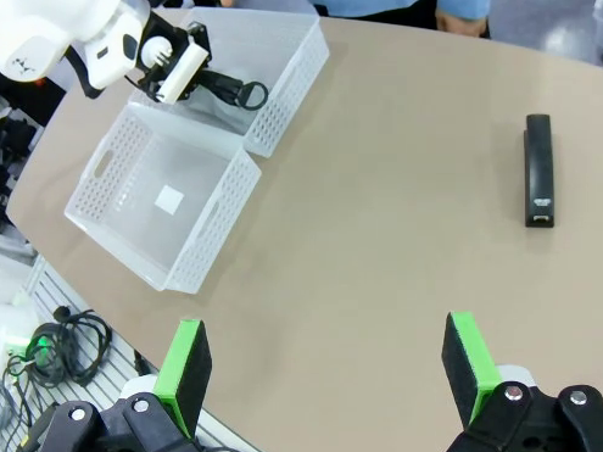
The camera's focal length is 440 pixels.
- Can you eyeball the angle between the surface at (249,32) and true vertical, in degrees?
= 12
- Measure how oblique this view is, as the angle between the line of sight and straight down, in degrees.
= 32
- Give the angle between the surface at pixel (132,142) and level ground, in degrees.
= 79
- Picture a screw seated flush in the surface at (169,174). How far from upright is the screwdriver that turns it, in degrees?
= 1
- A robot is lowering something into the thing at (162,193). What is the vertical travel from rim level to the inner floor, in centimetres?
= 7.1
